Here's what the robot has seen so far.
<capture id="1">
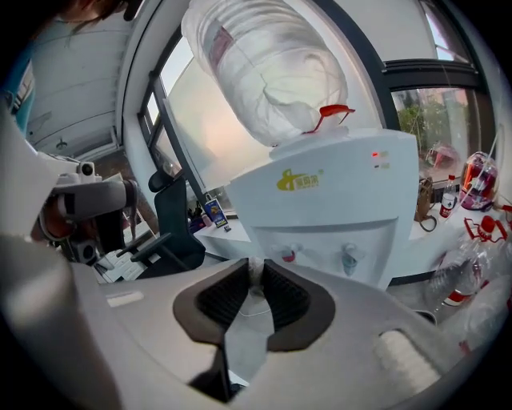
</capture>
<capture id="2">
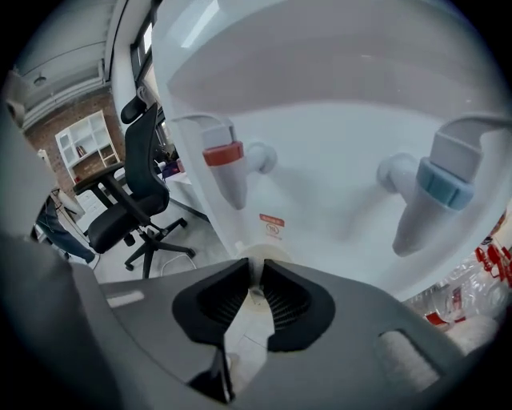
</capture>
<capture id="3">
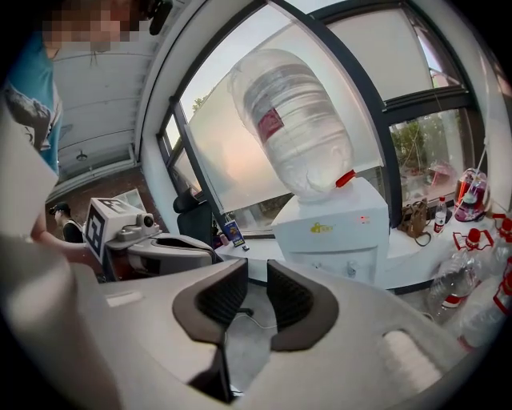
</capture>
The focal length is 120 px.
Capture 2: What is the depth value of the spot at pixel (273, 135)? The z-distance from the camera to the spot at pixel (273, 135) is 3.2 in.
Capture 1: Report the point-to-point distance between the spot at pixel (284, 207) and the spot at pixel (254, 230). Going straight from the spot at pixel (284, 207) to the spot at pixel (254, 230) covers 4.0 in.
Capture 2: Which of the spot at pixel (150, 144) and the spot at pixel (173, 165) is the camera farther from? Between the spot at pixel (150, 144) and the spot at pixel (173, 165), the object deeper in the scene is the spot at pixel (173, 165).
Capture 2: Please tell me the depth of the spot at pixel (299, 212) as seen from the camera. Looking through the camera, the spot at pixel (299, 212) is about 4.4 in away.
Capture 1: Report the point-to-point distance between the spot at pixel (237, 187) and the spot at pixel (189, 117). A string stretched from the spot at pixel (237, 187) to the spot at pixel (189, 117) would measure 49.3 in.
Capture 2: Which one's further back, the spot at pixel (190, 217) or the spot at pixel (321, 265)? Measured from the camera, the farther of the spot at pixel (190, 217) and the spot at pixel (321, 265) is the spot at pixel (190, 217).
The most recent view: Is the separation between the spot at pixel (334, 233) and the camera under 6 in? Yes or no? no
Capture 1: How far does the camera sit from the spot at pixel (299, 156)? The z-distance from the camera to the spot at pixel (299, 156) is 5.1 in.
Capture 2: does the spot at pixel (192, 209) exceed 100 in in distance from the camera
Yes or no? no
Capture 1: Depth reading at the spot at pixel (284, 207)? Judging by eye, the spot at pixel (284, 207) is 6.9 in from the camera.
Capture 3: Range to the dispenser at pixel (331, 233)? The estimated depth of the dispenser at pixel (331, 233) from the camera is 9.9 in.
